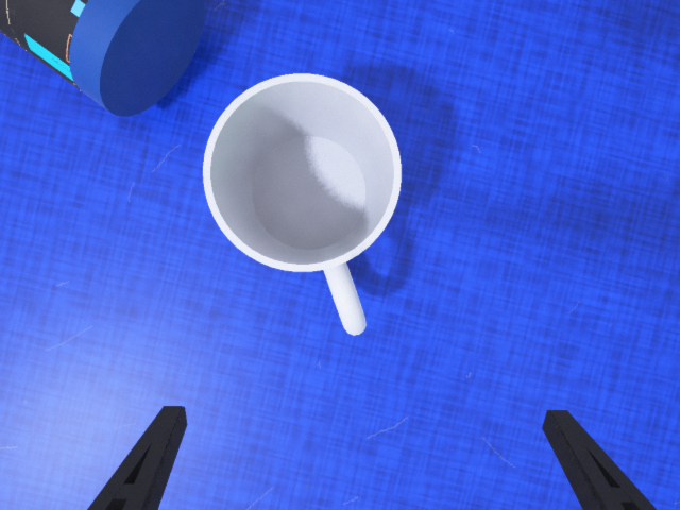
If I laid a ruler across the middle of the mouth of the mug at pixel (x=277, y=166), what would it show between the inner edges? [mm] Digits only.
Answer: 71
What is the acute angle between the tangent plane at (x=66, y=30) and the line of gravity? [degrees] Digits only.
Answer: 58
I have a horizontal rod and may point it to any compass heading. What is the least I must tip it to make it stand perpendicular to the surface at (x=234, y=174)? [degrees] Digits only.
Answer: 6
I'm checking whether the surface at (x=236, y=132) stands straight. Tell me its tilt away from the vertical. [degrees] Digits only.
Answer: 2
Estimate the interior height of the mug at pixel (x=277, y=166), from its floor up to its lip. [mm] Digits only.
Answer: 63
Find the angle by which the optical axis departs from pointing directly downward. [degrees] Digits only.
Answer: 1
